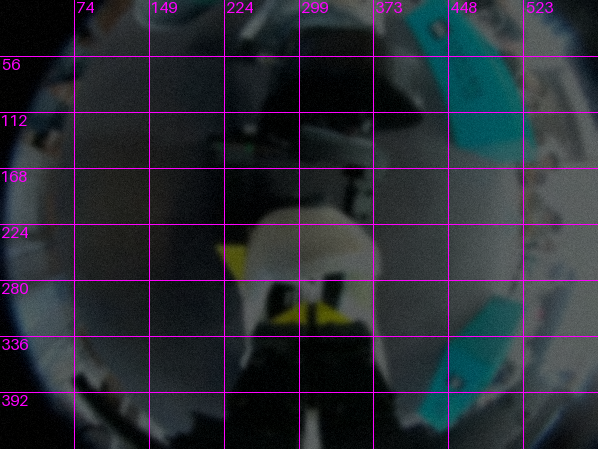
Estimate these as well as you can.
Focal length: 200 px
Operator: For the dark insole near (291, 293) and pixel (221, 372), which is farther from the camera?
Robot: pixel (221, 372)
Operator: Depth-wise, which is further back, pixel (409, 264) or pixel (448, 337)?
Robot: pixel (448, 337)
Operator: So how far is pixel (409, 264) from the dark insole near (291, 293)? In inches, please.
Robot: about 6.9 in
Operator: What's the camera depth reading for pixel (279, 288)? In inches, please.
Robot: about 5.4 in
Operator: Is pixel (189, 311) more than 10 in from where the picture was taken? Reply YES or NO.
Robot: NO
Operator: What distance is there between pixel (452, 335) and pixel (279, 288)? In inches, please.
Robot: about 17.3 in
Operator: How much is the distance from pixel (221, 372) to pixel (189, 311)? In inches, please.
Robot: about 3.6 in
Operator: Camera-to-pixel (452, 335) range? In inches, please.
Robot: about 12.5 in
